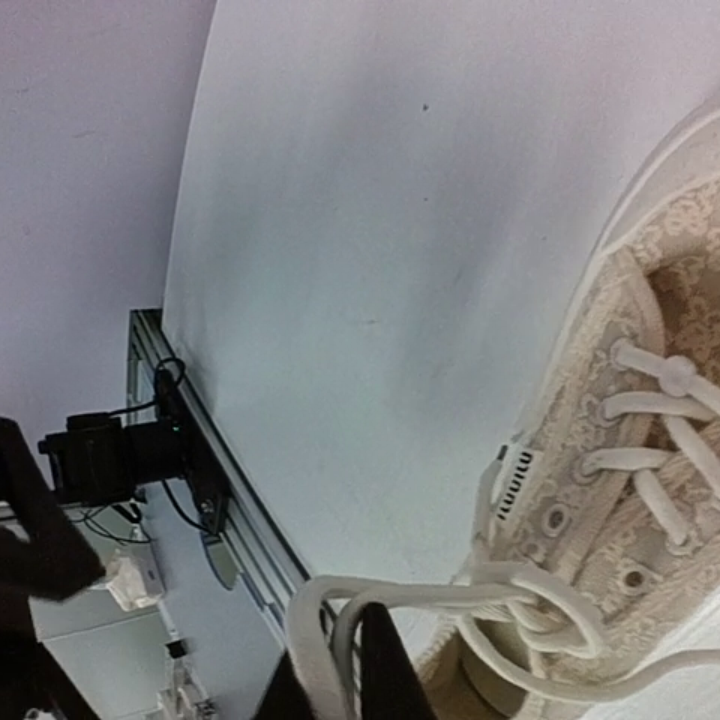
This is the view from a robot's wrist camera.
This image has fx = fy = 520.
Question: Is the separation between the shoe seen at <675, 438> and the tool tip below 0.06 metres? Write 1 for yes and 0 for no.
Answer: 0

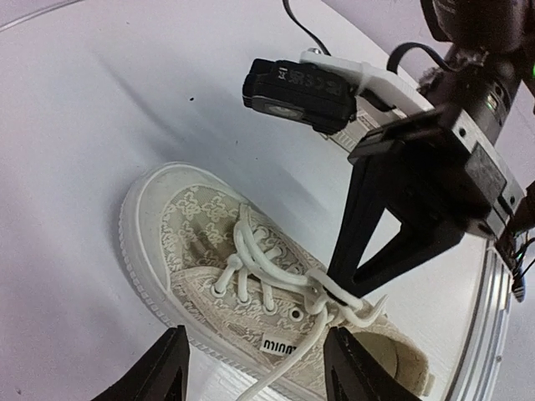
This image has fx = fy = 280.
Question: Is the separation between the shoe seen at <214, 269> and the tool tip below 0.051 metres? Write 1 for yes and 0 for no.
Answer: 0

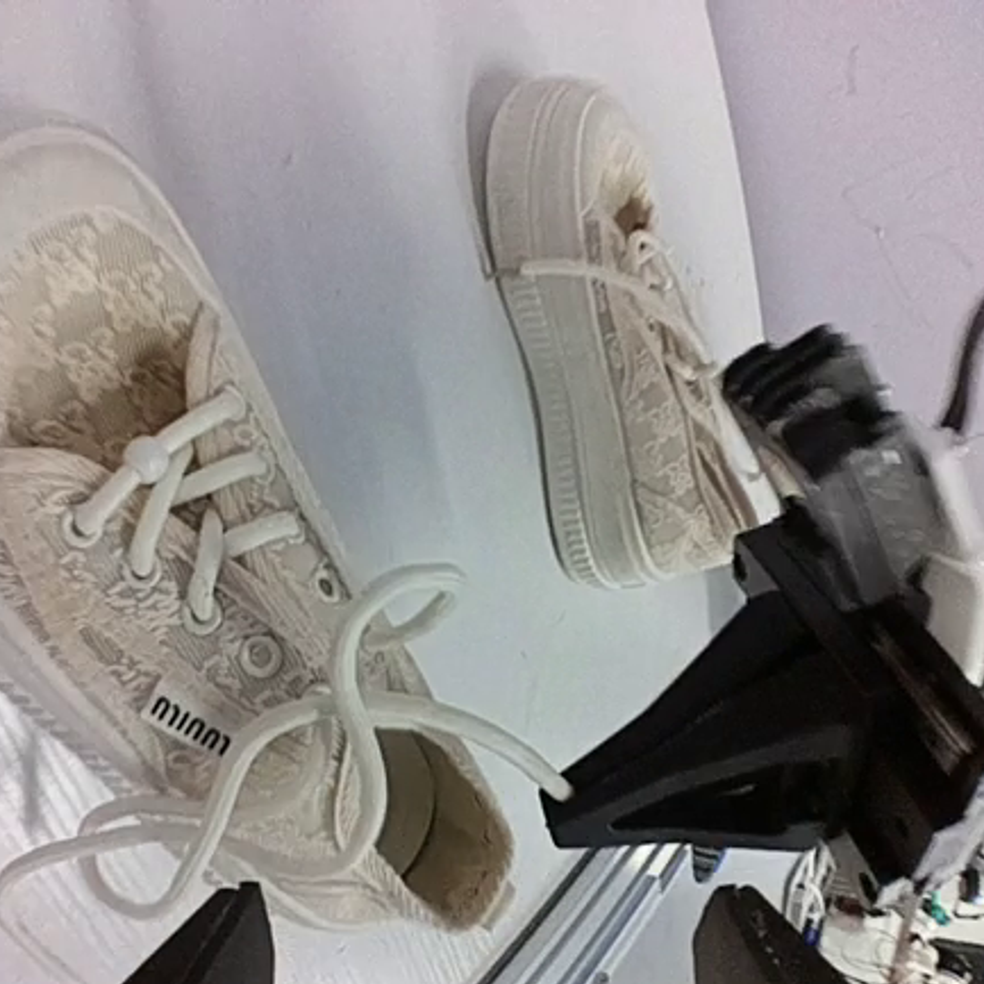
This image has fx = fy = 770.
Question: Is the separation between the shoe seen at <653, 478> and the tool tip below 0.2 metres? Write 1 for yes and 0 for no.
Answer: 0

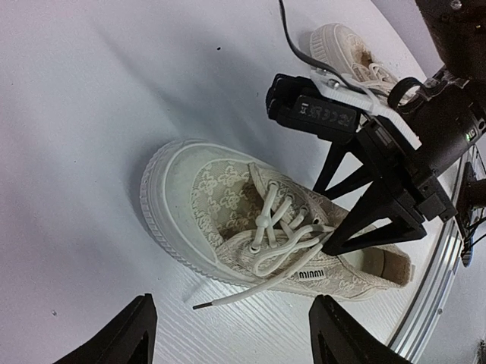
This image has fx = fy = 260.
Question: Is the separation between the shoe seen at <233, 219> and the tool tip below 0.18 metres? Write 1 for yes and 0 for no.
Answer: 1

